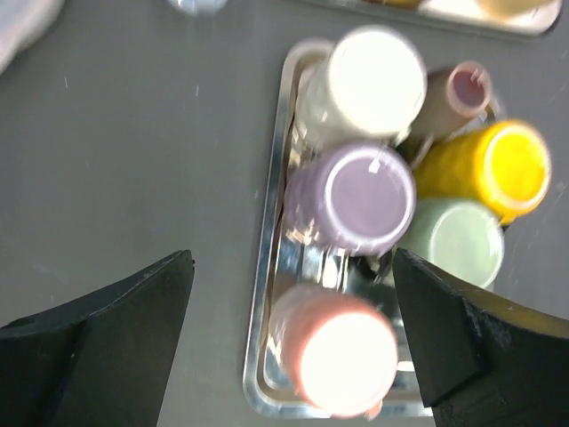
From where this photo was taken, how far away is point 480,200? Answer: 0.288 m.
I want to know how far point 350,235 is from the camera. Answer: 0.248 m.
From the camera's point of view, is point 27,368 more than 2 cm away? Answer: Yes.
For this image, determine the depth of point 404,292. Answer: 0.134 m.
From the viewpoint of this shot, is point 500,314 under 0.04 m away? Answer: No.
